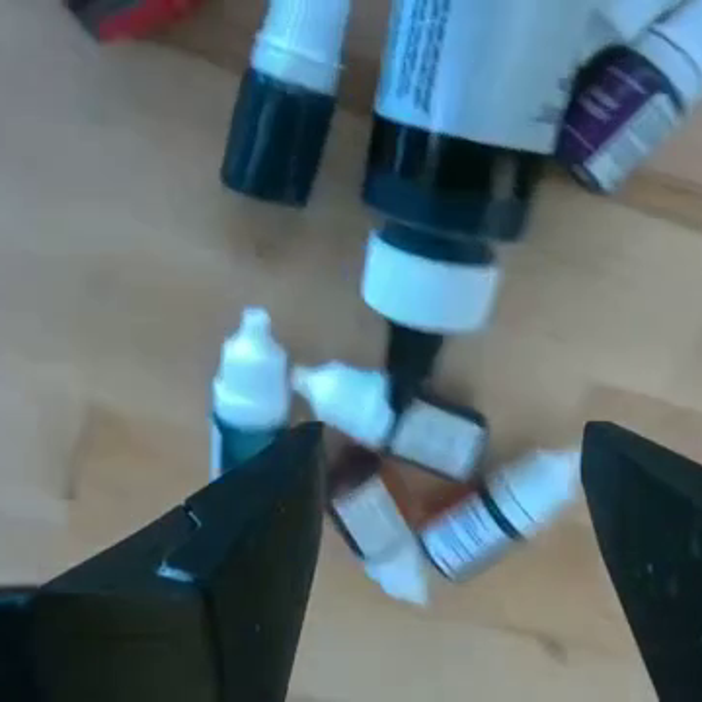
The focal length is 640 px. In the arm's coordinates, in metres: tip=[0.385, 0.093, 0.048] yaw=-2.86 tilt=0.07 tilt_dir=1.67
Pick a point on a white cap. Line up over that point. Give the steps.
White cap: at (344, 390)
Where the gripper would land: (454, 335)
Error right in the image ≈ -0.026 m
Error up in the image ≈ -0.008 m
Image right, in the arm's axes = (cos(yaw), sin(yaw)) = (cos(-2.86), sin(-2.86)) = (-0.961, -0.278)
Image up, in the arm's axes = (-sin(yaw), cos(yaw)) = (0.278, -0.961)
Move = error right × image right + error up × image up = -0.026 × (-0.961, -0.278) + (-0.008) × (0.278, -0.961) = (0.023, 0.015) m
New position = tip + move = (0.385, 0.093) + (0.023, 0.015) = (0.408, 0.108) m
Length of the move = √(0.023² + 0.015²) = 0.027 m
Lined up already (within 0.02 m)? 0.027 ≥ 0.02, so no
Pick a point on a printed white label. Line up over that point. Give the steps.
Printed white label: at (478, 65)
Where the gripper would land: (454, 335)
Error right in the image ≈ 0.000 m
Error up in the image ≈ 0.062 m
Image right, in the arm's axes = (cos(yaw), sin(yaw)) = (cos(-2.86), sin(-2.86)) = (-0.961, -0.278)
Image up, in the arm's axes = (-sin(yaw), cos(yaw)) = (0.278, -0.961)
Move = error right × image right + error up × image up = 0.000 × (-0.961, -0.278) + 0.062 × (0.278, -0.961) = (0.017, -0.060) m
New position = tip + move = (0.385, 0.093) + (0.017, -0.060) = (0.402, 0.033) m
Length of the move = √(0.017² + (-0.060)²) = 0.062 m
Lined up already (within 0.02 m)? 0.062 ≥ 0.02, so no
